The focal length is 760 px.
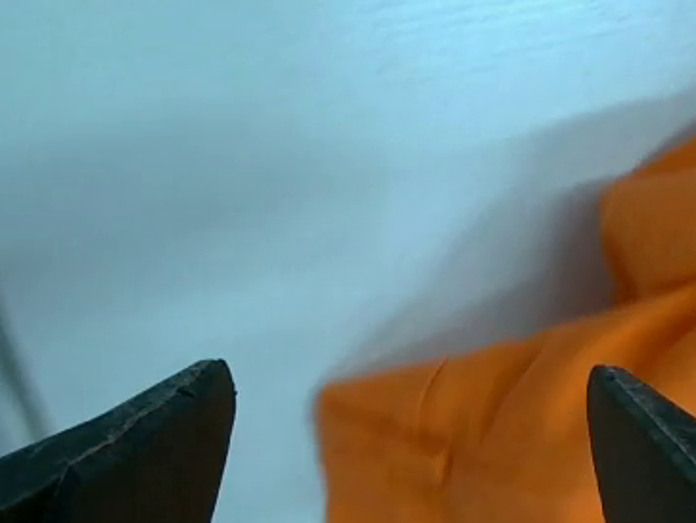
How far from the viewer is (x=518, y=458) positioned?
0.222 metres

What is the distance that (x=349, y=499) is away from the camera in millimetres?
276

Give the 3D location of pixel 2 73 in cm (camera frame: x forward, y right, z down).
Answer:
(24.7, -10.5, -5.8)

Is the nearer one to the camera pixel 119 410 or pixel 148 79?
pixel 119 410

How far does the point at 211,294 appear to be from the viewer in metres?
0.264

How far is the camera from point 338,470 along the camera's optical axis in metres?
0.275

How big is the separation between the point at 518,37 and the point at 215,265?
0.128 meters

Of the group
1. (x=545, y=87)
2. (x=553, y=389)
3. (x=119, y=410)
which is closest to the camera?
(x=119, y=410)

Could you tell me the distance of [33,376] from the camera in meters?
0.267

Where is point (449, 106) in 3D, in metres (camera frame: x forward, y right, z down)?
(0.255, 0.035, -0.052)

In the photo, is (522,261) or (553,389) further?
(522,261)

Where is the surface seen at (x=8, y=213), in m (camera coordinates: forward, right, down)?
(0.255, -0.108, -0.015)

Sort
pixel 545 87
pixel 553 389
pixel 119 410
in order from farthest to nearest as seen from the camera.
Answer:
pixel 545 87 > pixel 553 389 > pixel 119 410

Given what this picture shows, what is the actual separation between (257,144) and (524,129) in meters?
0.090

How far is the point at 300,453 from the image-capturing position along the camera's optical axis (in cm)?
27.7

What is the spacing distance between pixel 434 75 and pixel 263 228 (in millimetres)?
77

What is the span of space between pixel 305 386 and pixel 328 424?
1.6 cm

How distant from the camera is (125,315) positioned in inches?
10.38

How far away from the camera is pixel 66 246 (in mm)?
258

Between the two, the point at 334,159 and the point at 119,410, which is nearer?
the point at 119,410

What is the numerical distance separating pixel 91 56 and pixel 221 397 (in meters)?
0.144

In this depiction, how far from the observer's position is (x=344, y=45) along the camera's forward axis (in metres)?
0.250

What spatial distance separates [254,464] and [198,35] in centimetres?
14.9
